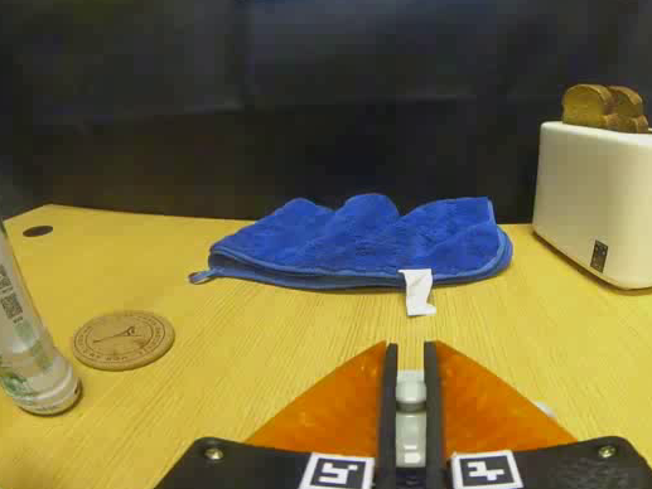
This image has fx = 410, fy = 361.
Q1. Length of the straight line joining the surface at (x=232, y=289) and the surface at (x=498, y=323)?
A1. 25.3 cm

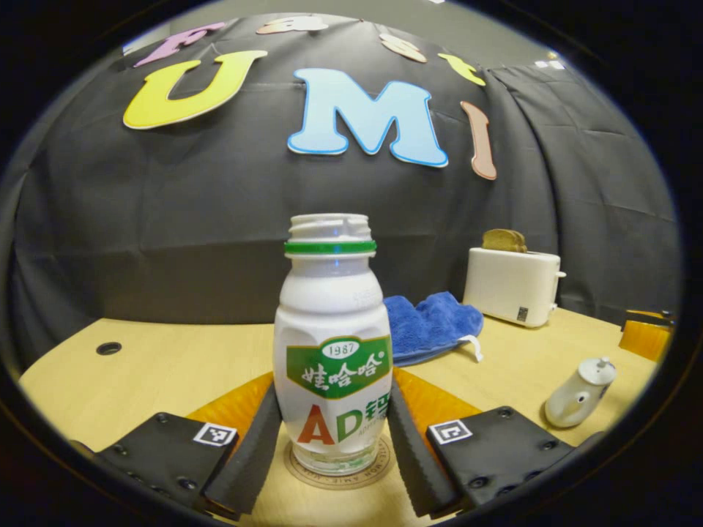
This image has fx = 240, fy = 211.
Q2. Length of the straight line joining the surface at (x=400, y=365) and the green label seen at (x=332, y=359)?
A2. 25.4 cm

